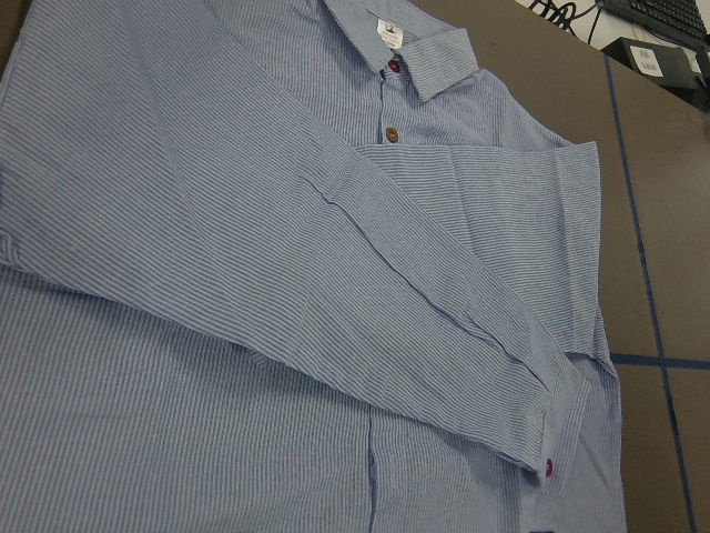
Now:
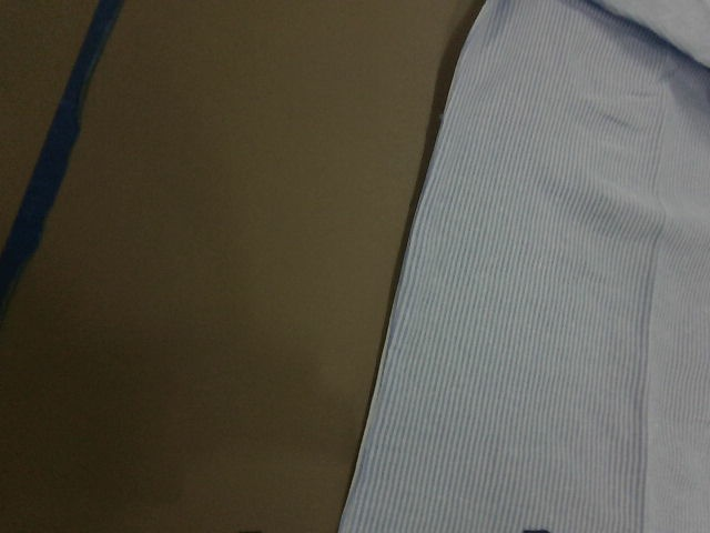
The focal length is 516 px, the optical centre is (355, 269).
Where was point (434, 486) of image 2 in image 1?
out of view
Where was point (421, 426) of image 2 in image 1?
out of view
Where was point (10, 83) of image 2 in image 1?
out of view
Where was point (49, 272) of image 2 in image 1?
out of view
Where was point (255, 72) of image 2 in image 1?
out of view
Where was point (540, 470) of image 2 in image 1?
out of view
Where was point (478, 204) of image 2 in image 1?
out of view
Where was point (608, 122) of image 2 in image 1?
[86, 428]
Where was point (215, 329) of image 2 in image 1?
out of view
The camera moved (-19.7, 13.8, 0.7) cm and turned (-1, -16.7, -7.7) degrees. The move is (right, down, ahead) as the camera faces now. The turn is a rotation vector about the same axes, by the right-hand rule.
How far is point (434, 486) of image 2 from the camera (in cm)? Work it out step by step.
In image 1: out of view, so can't triangulate
Depth by eye: about 20.8 cm
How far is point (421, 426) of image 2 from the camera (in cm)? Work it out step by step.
In image 1: out of view, so can't triangulate
Depth by eye: about 21.2 cm
